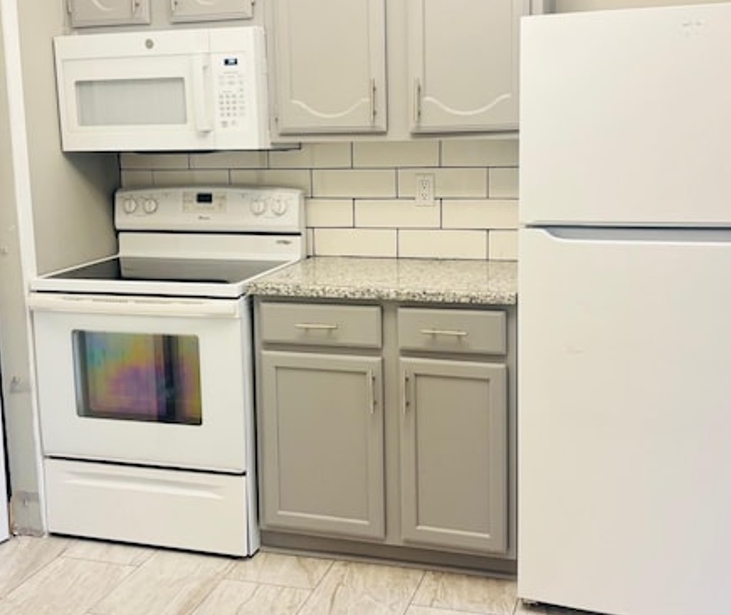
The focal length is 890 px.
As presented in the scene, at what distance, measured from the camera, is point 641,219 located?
217 centimetres

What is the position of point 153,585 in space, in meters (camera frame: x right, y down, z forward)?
(-0.63, 0.83, 2.73)

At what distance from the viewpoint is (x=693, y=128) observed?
2089 mm

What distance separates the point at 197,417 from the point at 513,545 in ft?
3.44

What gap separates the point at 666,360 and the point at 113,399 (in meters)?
1.75

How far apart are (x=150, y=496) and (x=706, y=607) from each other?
1697 mm

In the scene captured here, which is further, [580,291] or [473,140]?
[473,140]

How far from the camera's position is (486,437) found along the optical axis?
2575 millimetres

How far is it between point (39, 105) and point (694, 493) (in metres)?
2.34

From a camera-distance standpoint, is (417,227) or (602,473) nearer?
(602,473)

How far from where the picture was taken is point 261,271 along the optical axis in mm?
3009

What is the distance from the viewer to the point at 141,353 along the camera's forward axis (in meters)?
2.88

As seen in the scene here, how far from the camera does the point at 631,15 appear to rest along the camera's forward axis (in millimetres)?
2094

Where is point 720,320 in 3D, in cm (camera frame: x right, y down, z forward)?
(87, 3, 215)

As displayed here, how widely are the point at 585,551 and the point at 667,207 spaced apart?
0.94m

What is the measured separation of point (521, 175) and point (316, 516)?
1255mm

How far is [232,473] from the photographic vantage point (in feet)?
9.29

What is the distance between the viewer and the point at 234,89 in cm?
286

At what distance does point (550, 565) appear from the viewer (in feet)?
7.96

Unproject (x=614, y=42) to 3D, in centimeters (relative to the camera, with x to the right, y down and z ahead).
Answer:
(61, -65, 212)

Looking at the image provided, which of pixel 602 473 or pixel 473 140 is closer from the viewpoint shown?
pixel 602 473
